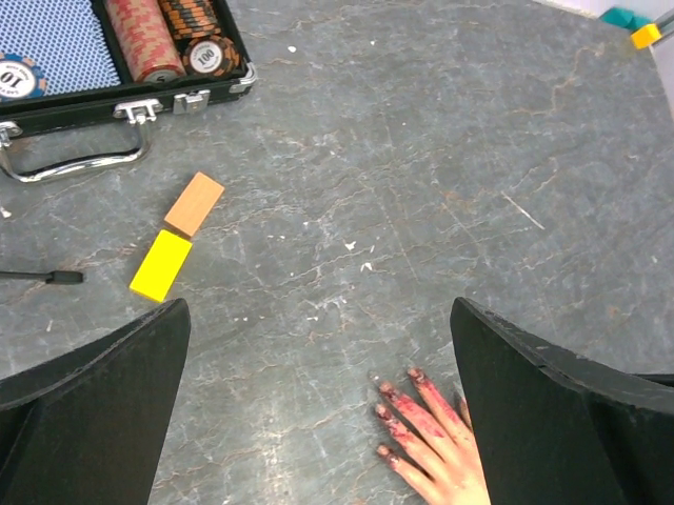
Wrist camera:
Where along the depth axis is the orange block at [198, 199], counting from the camera, in mm? A rough figure will do. Tell me briefly.
Answer:
358 millimetres or so.
In the real world, how long is the yellow block at [164, 260], in mm? A rough figure will do. Tell me briefly.
Answer:
49 millimetres or so.
The yellow block at [164, 260]: how wide, in mm? A rough figure will do. Tell me briefly.
Answer:
roughly 25 millimetres
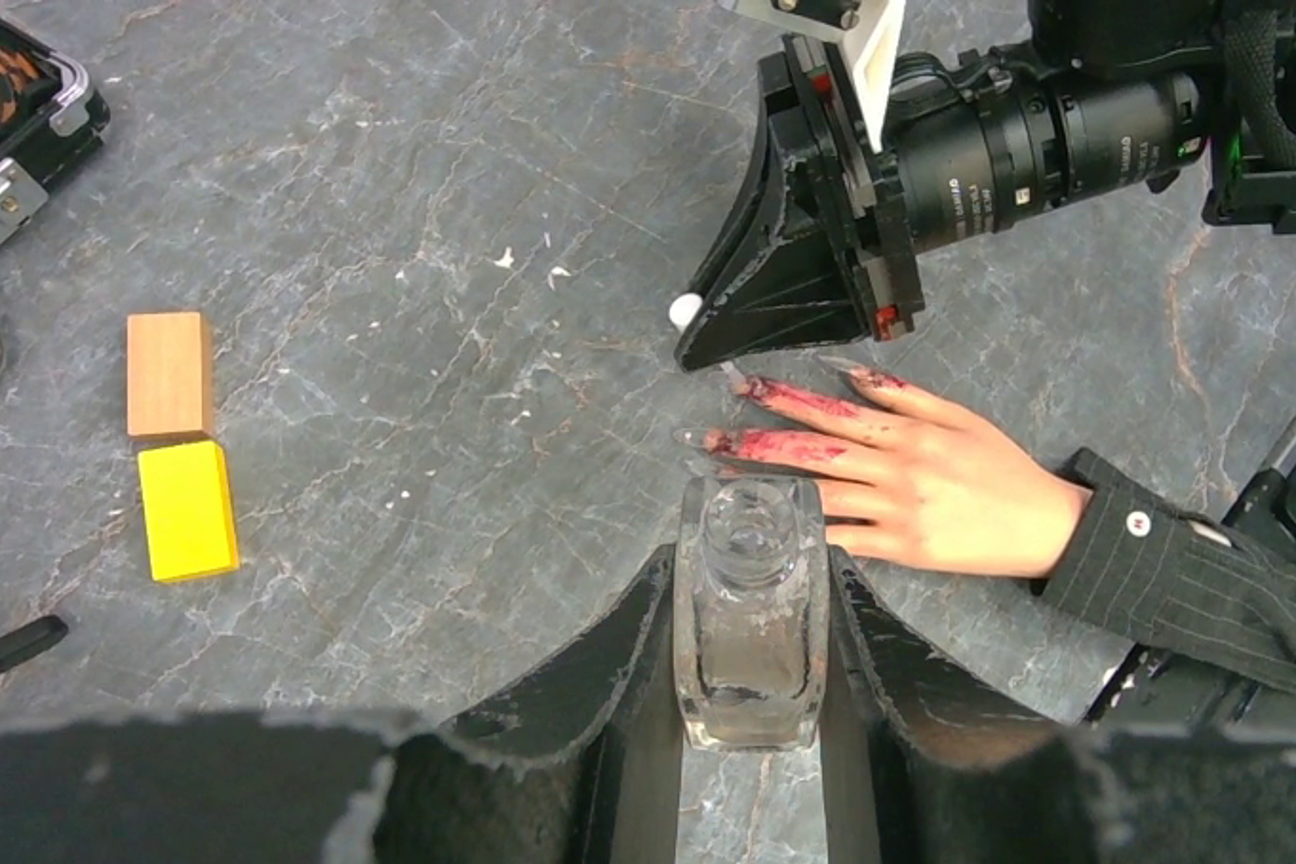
Where along the depth axis is the yellow block at [183, 471], counting from the camera, in mm? A rough figure will do. Tell me briefly.
Answer:
309 millimetres or so.
In the real world, how long is the wooden block at [166, 337], in mm? A rough figure will do. Tell me briefly.
Answer:
50 millimetres or so.
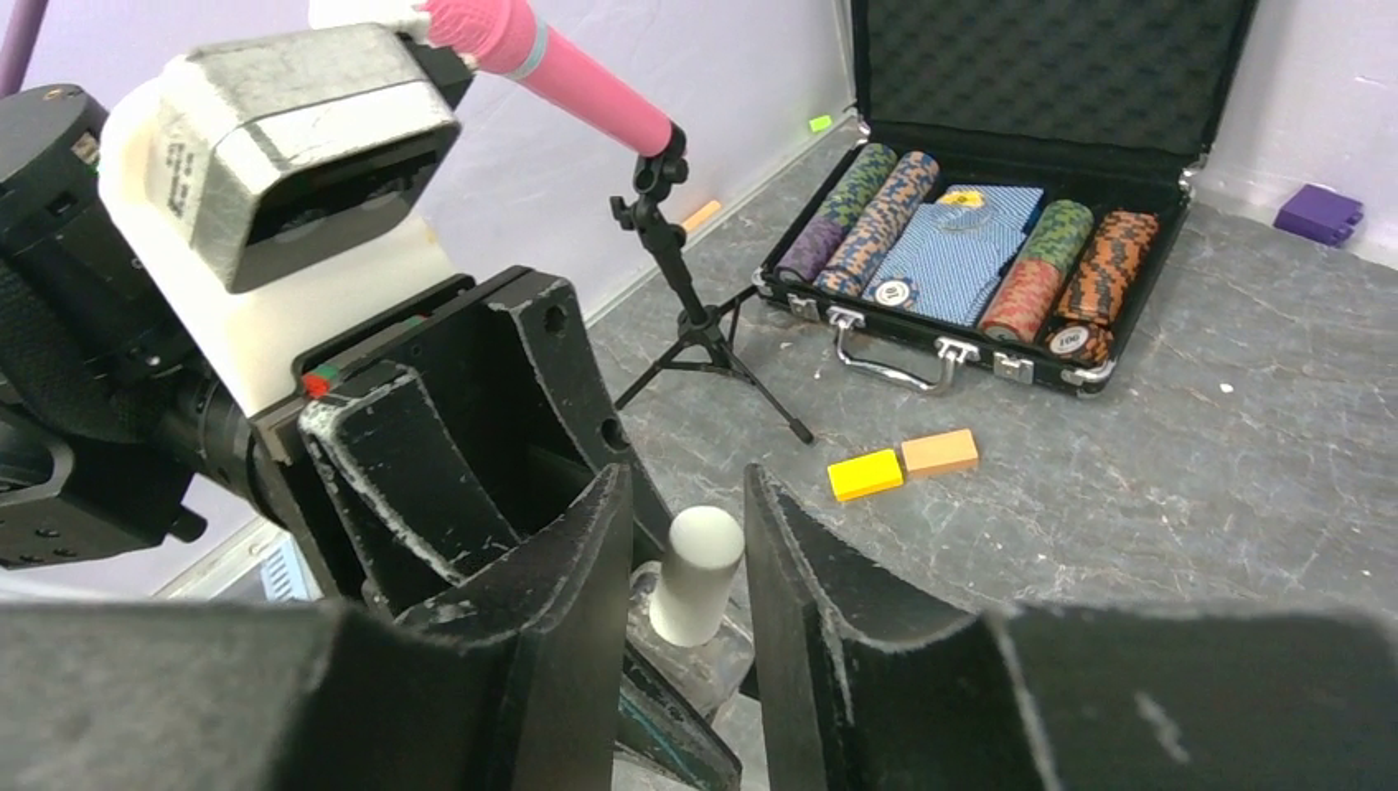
Where along the depth axis is the white cap at [706, 539], counting from the camera, in mm? A rough figure will do. Tell me briefly.
Answer:
141 millimetres or so.
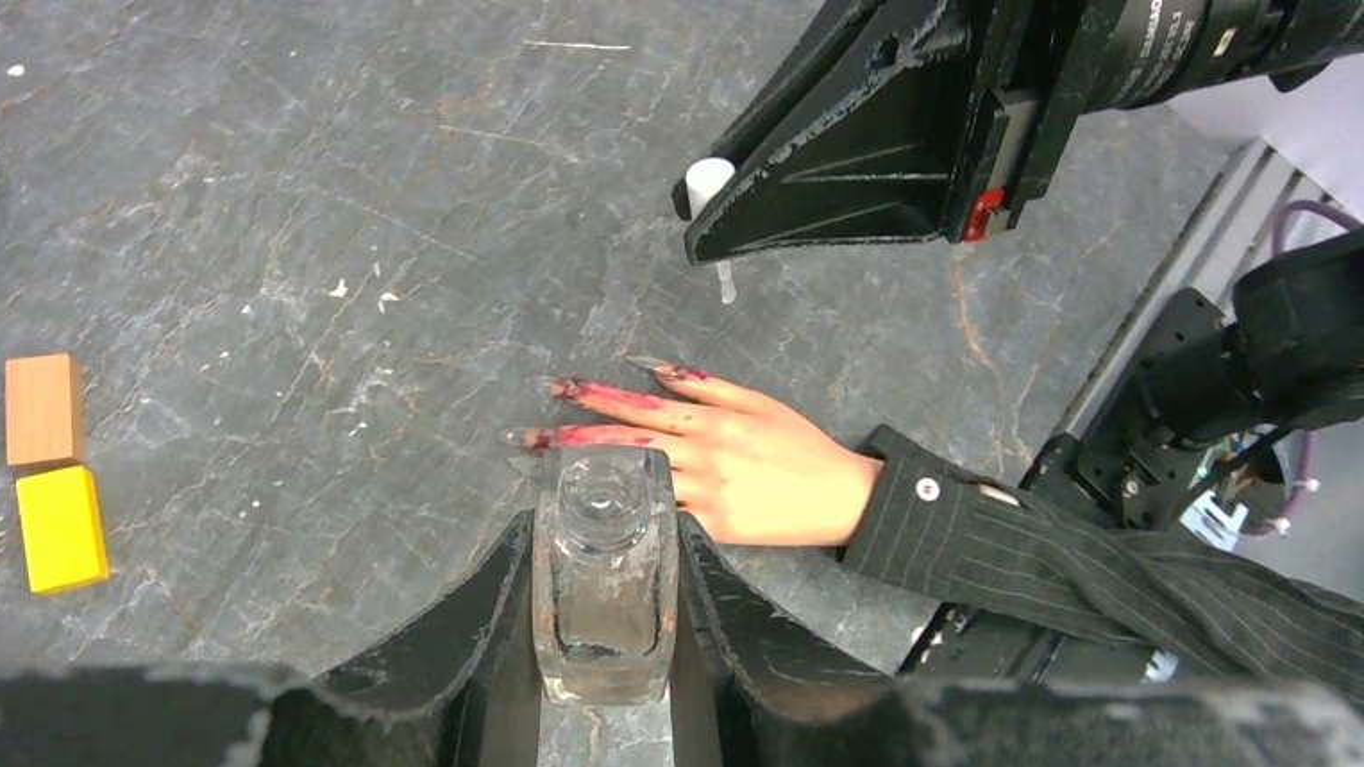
Where along the depth axis is the yellow block at [56, 496], counting from the camera, in mm? A rough figure will do. Tell me briefly.
Answer:
327 millimetres or so.
